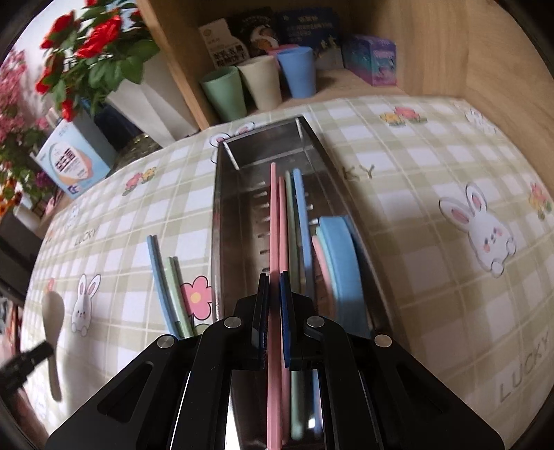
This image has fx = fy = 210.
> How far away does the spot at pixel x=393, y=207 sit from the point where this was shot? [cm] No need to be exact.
16
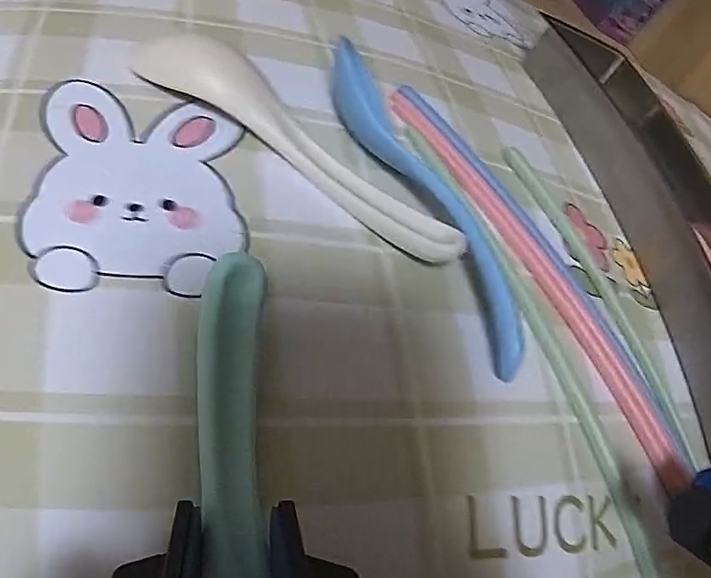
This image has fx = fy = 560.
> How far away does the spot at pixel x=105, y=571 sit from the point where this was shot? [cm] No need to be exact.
11
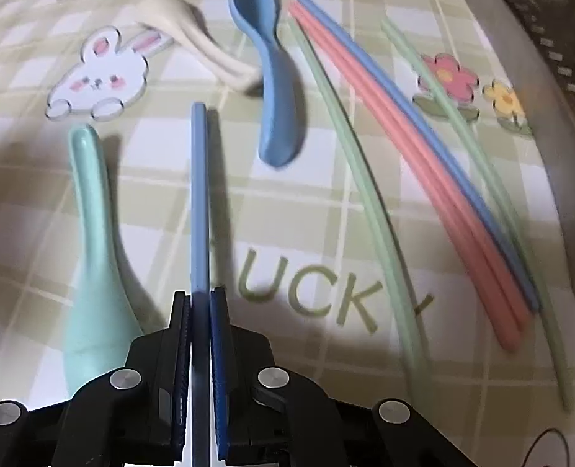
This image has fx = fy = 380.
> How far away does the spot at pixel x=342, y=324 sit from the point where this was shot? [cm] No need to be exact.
14
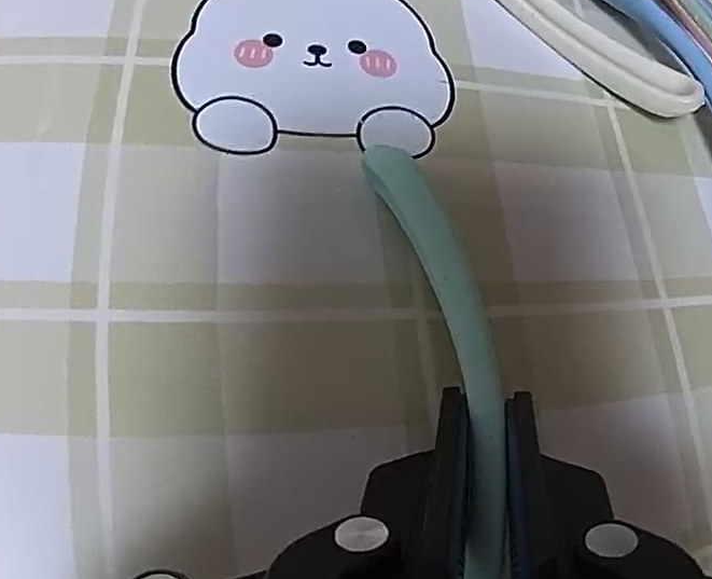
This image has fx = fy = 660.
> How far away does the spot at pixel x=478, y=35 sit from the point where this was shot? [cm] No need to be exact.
17
